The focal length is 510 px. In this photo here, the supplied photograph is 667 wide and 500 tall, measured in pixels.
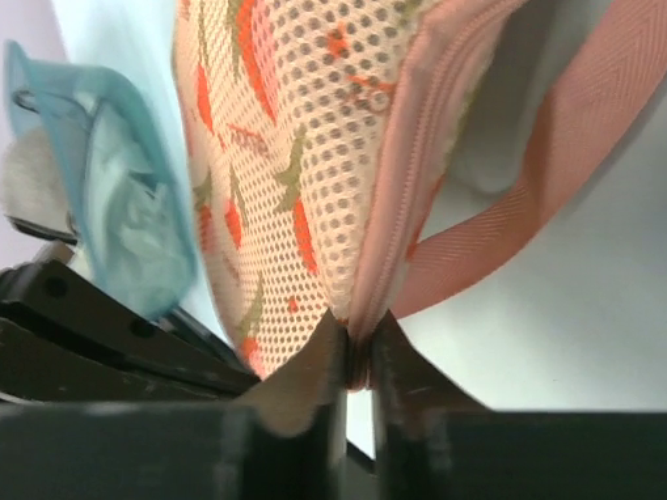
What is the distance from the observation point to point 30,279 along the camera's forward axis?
182mm

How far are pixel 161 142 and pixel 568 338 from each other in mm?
356

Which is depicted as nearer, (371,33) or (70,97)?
(371,33)

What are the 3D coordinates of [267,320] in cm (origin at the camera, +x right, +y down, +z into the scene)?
(-2.1, 2.2, 16.6)

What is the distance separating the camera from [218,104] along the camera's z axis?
0.169 m

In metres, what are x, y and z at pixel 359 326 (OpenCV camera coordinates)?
(0.006, 0.018, 0.119)

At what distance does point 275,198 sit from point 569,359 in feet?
0.326

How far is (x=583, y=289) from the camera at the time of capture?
0.138 meters

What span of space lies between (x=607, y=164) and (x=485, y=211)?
0.038 m

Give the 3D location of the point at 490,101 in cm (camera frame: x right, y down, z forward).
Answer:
(4.6, -4.3, 14.6)

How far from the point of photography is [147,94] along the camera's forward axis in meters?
0.410

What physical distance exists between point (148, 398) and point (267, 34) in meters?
0.131

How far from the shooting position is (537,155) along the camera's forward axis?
132 millimetres

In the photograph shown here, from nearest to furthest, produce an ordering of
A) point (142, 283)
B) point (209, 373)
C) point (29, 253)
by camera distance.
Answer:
point (209, 373)
point (142, 283)
point (29, 253)

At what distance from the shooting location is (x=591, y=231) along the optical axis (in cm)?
13.1

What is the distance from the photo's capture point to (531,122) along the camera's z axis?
13.6cm

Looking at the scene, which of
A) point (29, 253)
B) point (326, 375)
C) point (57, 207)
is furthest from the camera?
point (29, 253)

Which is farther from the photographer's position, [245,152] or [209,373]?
[209,373]

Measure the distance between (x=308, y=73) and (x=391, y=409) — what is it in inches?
3.06

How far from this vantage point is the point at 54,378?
0.569 feet

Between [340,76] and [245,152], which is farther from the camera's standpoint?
[245,152]

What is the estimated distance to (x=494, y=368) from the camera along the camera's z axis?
17.8 centimetres

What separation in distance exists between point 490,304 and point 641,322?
0.166 feet
